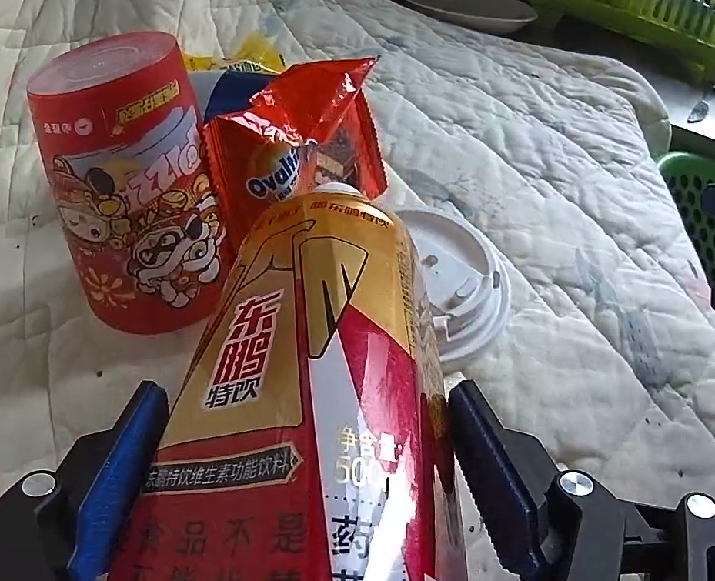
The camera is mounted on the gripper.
Distance of the white cup lid @ x=456, y=284 from the lens?
The camera sees the white cup lid @ x=456, y=284 at a depth of 20.3 cm.

Say the depth of the white plate @ x=464, y=3.
The white plate @ x=464, y=3 lies at roughly 55.9 cm from the camera.

How far is the red cylindrical can @ x=127, y=183 from the white cup lid @ x=456, y=284?
The direct distance between the red cylindrical can @ x=127, y=183 and the white cup lid @ x=456, y=284 works out to 13.8 cm.

At what distance from the camera does the red cylindrical can @ x=127, y=183 appear?
The red cylindrical can @ x=127, y=183 sits 13.7 cm from the camera.

By what amount is the quilted cloth @ x=496, y=135 deeper than the red Ovaltine wrapper @ x=295, y=135?
The range offset of the quilted cloth @ x=496, y=135 beyond the red Ovaltine wrapper @ x=295, y=135 is 13.8 cm.

The point at x=599, y=454 is how far from the camera?
The point at x=599, y=454 is at a depth of 17.0 cm.

What distance is there between the red Ovaltine wrapper @ x=295, y=135 and the quilted cloth @ x=496, y=135?
The distance of the red Ovaltine wrapper @ x=295, y=135 from the quilted cloth @ x=496, y=135 is about 19.2 cm.

So how far away from us is the point at x=373, y=507 in this picture?
The photo places the point at x=373, y=507 at a depth of 7.2 cm.

